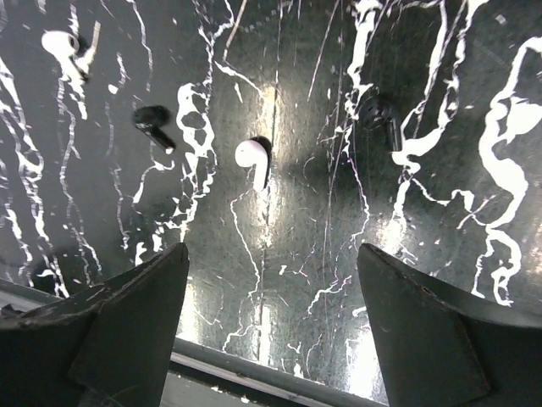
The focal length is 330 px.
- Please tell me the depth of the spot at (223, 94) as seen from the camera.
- About 194 millimetres from the camera.
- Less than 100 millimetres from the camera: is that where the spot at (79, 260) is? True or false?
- false
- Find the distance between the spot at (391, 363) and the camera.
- Maybe 105 millimetres.
